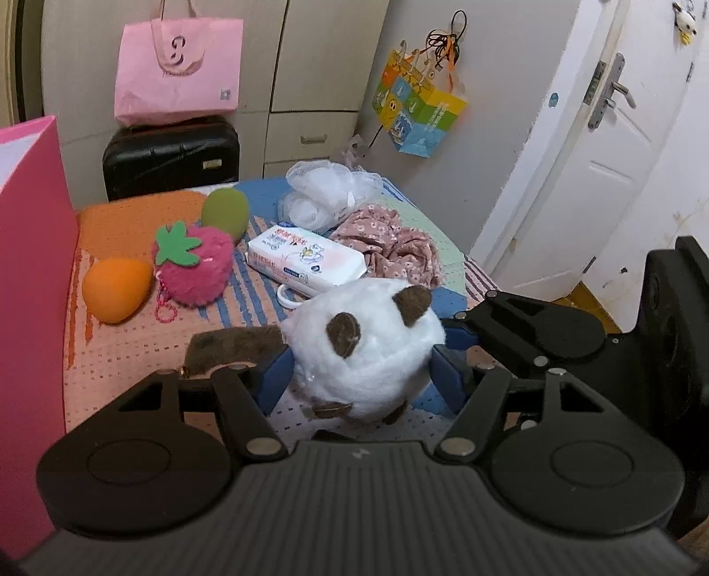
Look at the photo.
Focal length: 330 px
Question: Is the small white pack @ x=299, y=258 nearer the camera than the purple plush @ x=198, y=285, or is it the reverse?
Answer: the purple plush

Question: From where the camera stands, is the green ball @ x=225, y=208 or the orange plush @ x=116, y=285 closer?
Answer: the orange plush

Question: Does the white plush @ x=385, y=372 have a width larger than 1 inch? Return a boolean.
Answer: true

